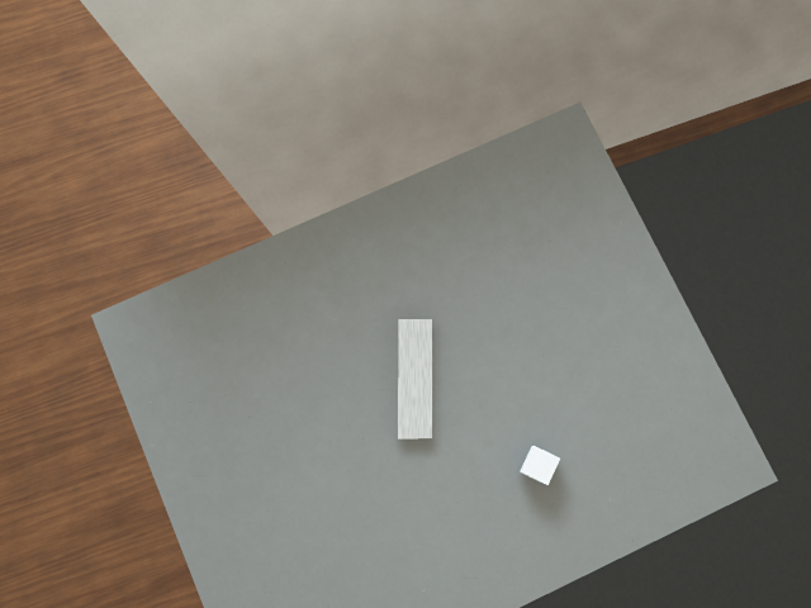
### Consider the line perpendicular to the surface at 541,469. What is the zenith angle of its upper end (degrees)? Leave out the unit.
0

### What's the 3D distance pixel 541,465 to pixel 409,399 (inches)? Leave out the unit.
5.2

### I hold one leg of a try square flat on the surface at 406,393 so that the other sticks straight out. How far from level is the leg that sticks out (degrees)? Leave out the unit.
90

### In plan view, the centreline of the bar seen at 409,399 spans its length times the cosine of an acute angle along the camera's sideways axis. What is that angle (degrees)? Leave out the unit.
90

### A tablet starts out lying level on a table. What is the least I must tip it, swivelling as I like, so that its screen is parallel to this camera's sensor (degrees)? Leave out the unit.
11

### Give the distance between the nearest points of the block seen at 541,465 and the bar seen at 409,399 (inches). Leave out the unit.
3.3

